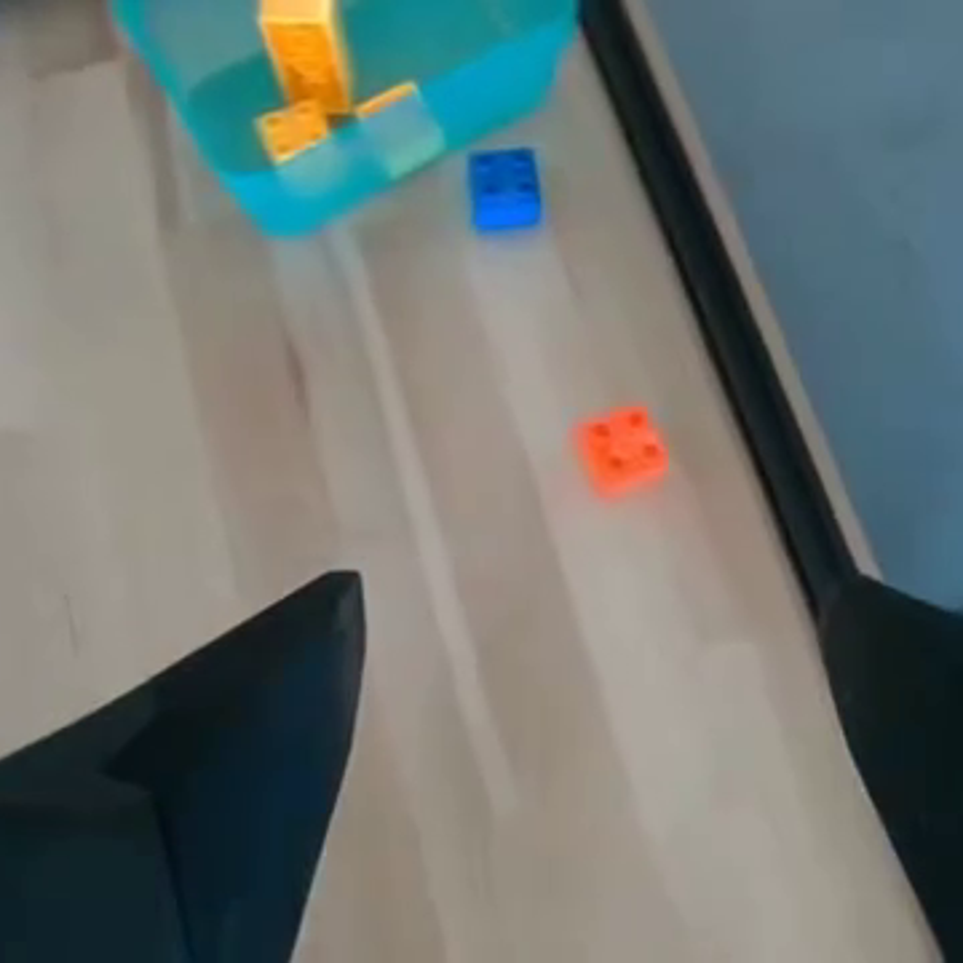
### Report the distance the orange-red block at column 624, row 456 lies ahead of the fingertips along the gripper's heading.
That'd be 26.6 cm.

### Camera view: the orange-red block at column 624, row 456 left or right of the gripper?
Right!

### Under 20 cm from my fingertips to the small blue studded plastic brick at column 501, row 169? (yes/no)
No.

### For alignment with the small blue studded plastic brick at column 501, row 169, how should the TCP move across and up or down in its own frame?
Go 0.8 cm left and 4.9 cm up.

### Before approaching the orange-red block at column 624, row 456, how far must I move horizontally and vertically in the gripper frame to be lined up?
You'd move 4.6 cm right and 6.9 cm down.

